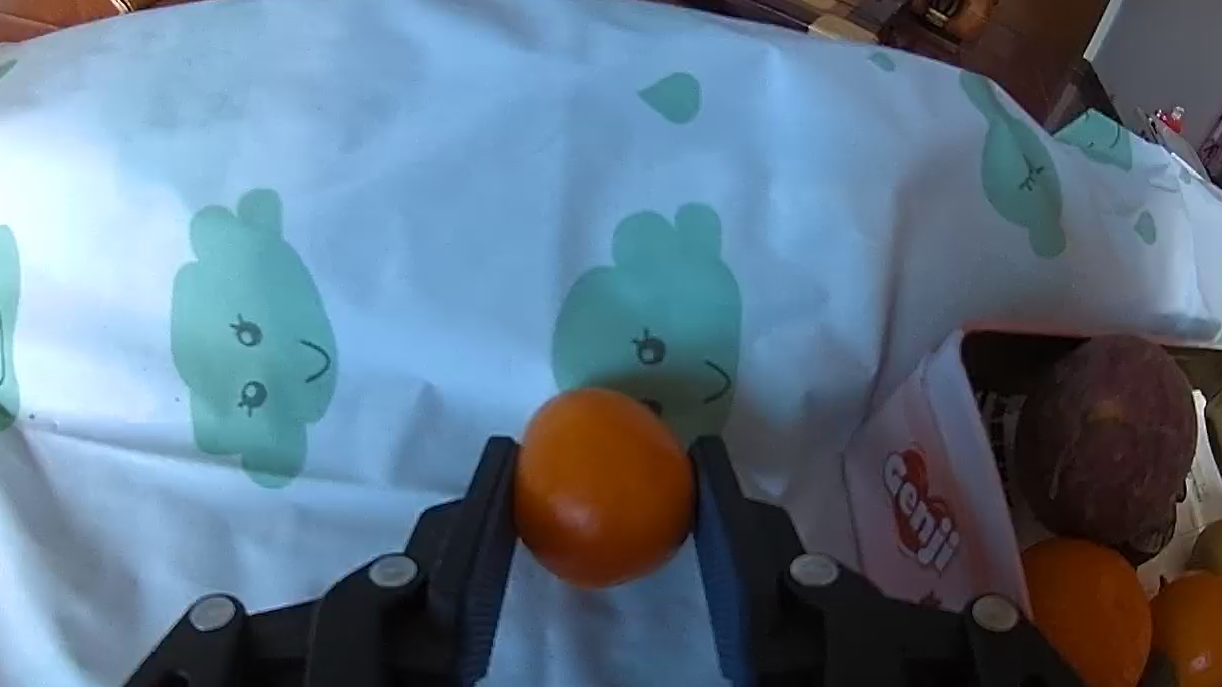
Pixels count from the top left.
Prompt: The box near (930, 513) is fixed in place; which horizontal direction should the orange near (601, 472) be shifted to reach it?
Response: right

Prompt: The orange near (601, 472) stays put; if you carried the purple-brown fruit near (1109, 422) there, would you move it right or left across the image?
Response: left

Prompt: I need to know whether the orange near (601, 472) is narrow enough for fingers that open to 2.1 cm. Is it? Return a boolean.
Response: False

